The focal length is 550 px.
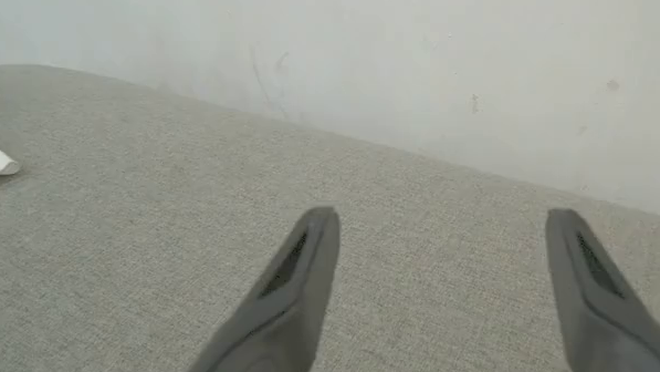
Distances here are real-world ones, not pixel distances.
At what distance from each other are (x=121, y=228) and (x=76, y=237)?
0.02 metres

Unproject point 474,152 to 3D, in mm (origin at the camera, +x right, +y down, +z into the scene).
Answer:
(148, -36, 545)

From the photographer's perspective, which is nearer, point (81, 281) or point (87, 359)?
point (87, 359)

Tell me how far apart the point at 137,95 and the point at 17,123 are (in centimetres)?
10.5

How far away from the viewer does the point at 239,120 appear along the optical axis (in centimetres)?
51.1

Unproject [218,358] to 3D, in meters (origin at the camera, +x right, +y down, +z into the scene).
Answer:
(-0.015, 0.024, 0.079)

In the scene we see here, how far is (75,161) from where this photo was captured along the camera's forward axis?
430mm

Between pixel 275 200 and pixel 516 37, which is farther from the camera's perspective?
pixel 516 37

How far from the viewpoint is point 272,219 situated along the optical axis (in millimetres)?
349

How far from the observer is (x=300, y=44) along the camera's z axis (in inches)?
23.88

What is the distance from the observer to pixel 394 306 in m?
0.27

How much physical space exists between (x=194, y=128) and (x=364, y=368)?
0.981 ft

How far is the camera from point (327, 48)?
58.7cm

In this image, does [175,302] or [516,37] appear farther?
[516,37]

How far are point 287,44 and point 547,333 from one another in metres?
0.46

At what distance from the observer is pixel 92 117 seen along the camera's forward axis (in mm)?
504

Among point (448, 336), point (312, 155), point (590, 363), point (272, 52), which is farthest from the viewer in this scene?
point (272, 52)

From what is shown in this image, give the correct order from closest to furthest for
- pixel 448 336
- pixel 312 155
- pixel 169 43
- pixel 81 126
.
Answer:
pixel 448 336
pixel 312 155
pixel 81 126
pixel 169 43

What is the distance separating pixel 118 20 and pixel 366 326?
2.030 ft

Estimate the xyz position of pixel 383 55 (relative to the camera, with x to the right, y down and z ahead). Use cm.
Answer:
(5.4, -13.1, 55.4)

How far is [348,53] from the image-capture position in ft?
1.89

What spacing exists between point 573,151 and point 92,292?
400 millimetres

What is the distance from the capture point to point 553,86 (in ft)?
1.53
